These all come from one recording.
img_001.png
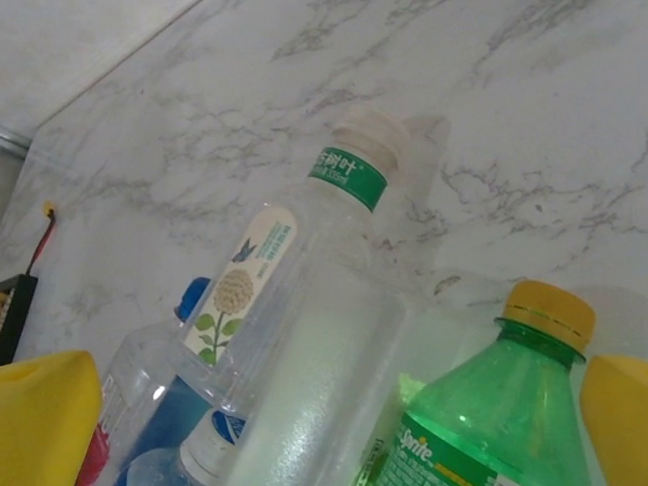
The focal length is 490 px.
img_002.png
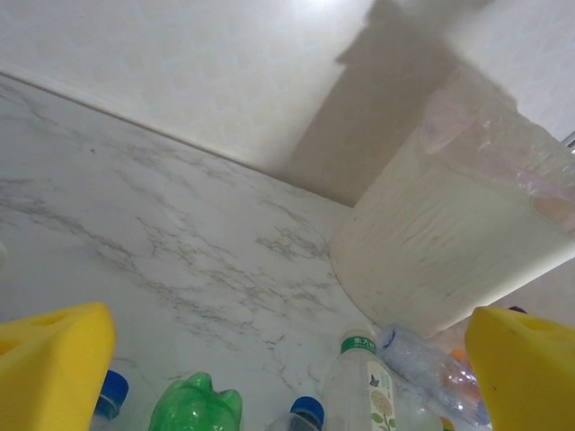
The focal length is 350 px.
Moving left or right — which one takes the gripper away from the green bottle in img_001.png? left
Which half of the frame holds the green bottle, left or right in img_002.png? left
